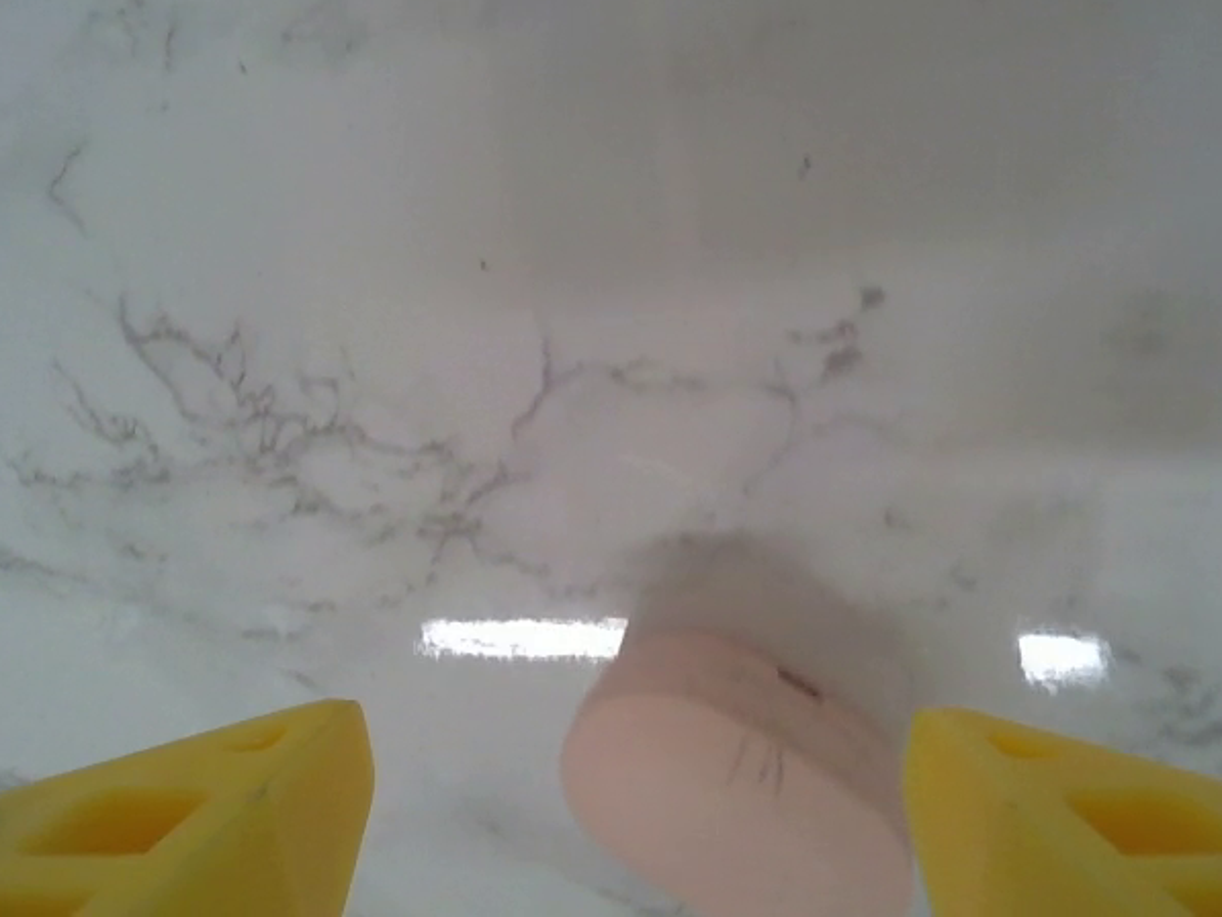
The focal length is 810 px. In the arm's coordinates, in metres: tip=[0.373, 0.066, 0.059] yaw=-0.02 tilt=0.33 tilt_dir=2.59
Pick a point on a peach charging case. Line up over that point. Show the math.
Peach charging case: at (735, 764)
Spot straight below the gripper: (721, 557)
Offset right in the image ≈ 0.007 m
Offset up in the image ≈ -0.022 m
Image right, in the arm's axes = (cos(yaw), sin(yaw)) = (cos(-0.02), sin(-0.02)) = (1.000, -0.020)
Image up, in the arm's axes = (-sin(yaw), cos(yaw)) = (0.020, 1.000)
Move = offset right · image right + offset up · image up = 0.007 · (1.000, -0.020) + (-0.022) · (0.020, 1.000) = (0.007, -0.022) m
Target = tip + move = (0.373, 0.066) + (0.007, -0.022) = (0.380, 0.044) m
Distance to move = √(0.007² + (-0.022)²) = 0.023 m
Lined up before the move (within 0.02 m)? 0.023 ≥ 0.02, so no
